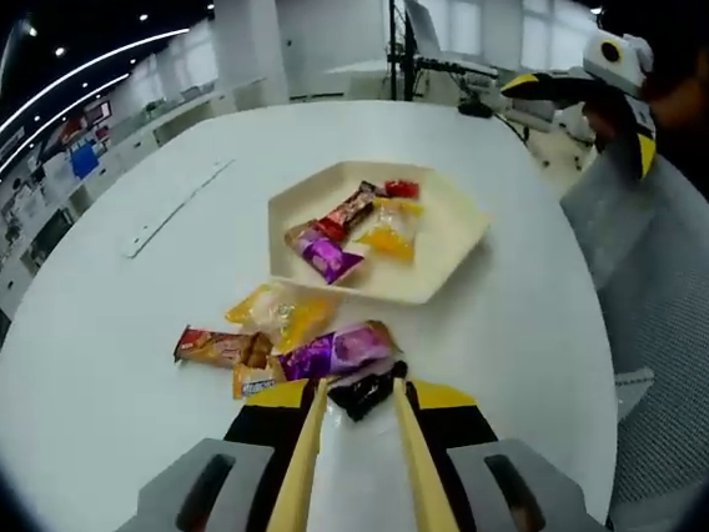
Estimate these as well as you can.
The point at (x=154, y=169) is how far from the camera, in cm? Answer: 56.4cm.
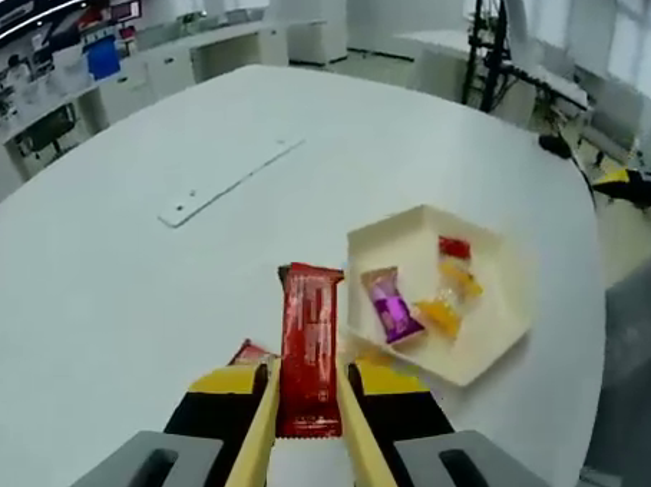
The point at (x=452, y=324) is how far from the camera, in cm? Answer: 26.5cm.
